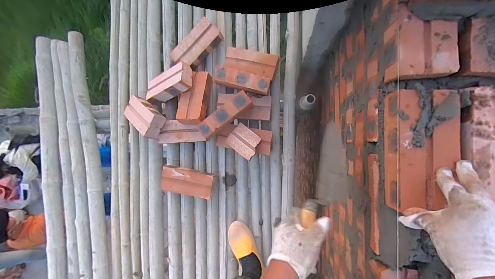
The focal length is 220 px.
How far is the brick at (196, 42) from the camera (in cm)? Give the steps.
Edges: (211, 21), (173, 63)
Actual size: about 22.2 cm
Apparent size = sqrt((211 - 173)^2 + (63 - 21)^2) = 57 px
Depth = focal length * actual size / apparent size = 220 * 22.2 / 57 = 85.7 cm
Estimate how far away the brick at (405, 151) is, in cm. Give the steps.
Edges: (415, 90), (417, 207)
Actual size: about 19.8 cm
Apparent size = sqrt((417 - 415)^2 + (207 - 90)^2) = 117 px
Depth = focal length * actual size / apparent size = 220 * 19.8 / 117 = 37.2 cm
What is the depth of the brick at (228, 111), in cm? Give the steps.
Edges: (199, 132), (248, 96)
Actual size: about 21.4 cm
Apparent size = sqrt((248 - 199)^2 + (132 - 96)^2) = 61 px
Depth = focal length * actual size / apparent size = 220 * 21.4 / 61 = 77.2 cm
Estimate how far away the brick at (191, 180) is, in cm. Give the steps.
Edges: (161, 176), (213, 187)
Actual size: about 20.9 cm
Apparent size = sqrt((213 - 161)^2 + (187 - 176)^2) = 53 px
Depth = focal length * actual size / apparent size = 220 * 20.9 / 53 = 86.8 cm
